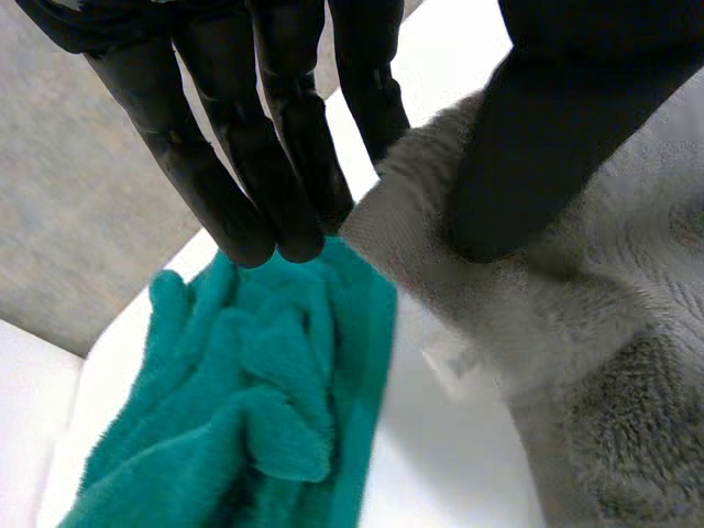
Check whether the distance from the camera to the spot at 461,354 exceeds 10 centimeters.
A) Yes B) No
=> A
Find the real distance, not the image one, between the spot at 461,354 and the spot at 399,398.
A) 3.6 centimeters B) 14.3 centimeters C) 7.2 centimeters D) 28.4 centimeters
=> A
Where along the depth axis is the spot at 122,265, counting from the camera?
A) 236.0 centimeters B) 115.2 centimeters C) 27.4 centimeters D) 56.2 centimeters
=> D
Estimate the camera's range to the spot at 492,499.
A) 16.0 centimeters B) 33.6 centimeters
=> A
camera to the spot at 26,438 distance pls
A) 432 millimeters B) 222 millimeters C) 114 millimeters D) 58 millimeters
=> A
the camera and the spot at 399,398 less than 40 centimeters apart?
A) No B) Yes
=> B
